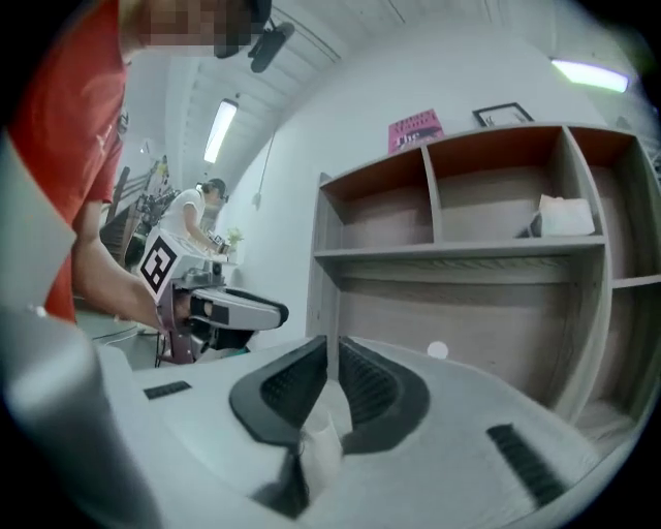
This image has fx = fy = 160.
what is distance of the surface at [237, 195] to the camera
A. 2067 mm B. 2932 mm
A
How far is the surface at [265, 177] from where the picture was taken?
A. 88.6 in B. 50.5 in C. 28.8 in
B
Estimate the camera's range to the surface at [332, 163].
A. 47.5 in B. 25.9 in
B
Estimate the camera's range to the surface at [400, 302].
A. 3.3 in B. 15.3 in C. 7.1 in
B
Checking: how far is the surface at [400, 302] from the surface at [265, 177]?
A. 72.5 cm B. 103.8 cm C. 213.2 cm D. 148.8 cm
D
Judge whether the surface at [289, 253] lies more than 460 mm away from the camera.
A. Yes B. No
A
